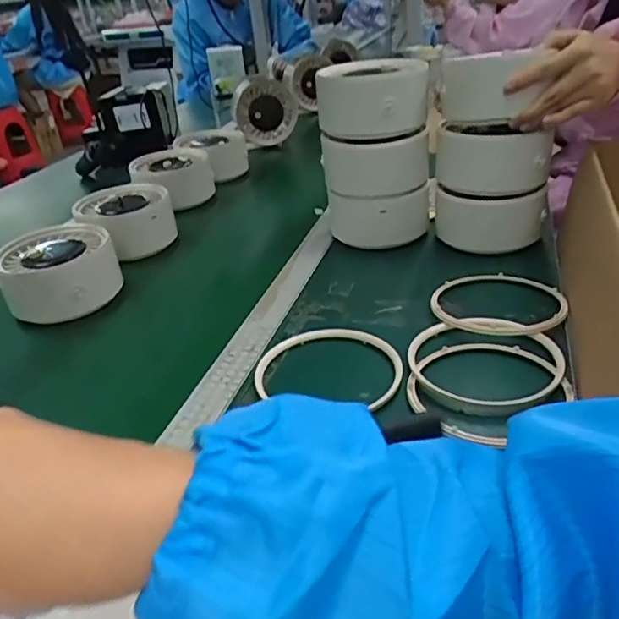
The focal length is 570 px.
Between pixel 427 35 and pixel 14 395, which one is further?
pixel 427 35

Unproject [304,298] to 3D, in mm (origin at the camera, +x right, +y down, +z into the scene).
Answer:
(-6, -12, 668)

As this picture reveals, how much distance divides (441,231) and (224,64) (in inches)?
51.14

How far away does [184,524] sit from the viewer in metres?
0.164

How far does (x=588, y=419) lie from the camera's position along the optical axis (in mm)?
248

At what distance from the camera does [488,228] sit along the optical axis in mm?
741

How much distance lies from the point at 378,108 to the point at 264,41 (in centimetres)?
115.9

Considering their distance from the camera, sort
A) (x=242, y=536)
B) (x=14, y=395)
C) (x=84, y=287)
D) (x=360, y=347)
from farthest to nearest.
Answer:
(x=14, y=395) > (x=84, y=287) > (x=360, y=347) > (x=242, y=536)

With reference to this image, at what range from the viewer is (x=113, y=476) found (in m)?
0.175

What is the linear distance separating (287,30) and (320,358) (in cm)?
204.7

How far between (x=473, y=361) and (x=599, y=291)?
0.269m

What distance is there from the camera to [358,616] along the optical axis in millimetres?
167

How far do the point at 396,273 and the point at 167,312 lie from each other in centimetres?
35.5

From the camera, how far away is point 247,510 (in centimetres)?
16.5

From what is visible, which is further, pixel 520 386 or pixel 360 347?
pixel 360 347

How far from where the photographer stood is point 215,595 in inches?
6.18

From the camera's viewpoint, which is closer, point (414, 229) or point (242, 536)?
point (242, 536)

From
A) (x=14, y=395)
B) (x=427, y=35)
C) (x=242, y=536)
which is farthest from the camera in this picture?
(x=427, y=35)

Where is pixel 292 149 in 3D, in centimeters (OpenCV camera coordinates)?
(-4.4, -41.1, 145.8)

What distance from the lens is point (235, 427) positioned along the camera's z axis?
199 mm

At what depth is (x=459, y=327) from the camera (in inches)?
22.70

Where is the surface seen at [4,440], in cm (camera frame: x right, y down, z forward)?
(-9.1, 3.9, 16.9)

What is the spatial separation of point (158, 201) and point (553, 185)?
65.7 centimetres
